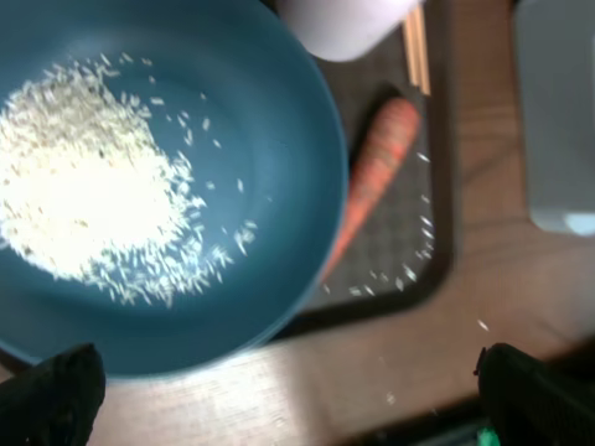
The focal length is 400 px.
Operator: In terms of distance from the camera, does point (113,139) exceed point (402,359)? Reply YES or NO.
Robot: NO
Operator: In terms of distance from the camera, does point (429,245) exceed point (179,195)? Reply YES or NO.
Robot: YES
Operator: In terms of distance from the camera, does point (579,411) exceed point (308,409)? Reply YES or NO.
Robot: NO
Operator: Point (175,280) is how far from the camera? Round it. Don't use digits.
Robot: twenty-four centimetres
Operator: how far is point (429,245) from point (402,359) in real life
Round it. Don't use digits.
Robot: nine centimetres
